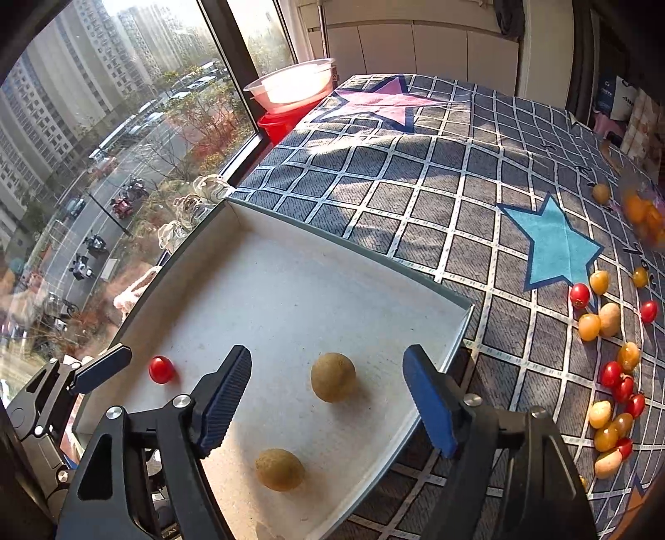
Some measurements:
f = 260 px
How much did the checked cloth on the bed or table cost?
The photo can't show what the cloth cost, so I can't tell.
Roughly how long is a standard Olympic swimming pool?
An Olympic swimming pool is 50 metres long.
Let me know the depth of the spot at (225,255). I need it in centimeters.
about 21.4 cm
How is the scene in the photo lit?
Bright daylight comes in through the window, leaving sunlit patches and shadows on the cloth.
How far off is the spot at (203,326) from whoever took this picture (centimeters)?
about 18.3 cm
In terms of distance to the camera, which is greater: the brown longan located at (333,377) or the spot at (205,290)?
the spot at (205,290)
Please compare the spot at (475,438) and the spot at (402,266) and say which is nearer to the camera.
the spot at (475,438)
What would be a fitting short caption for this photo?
Robot gripper sorting small fruit
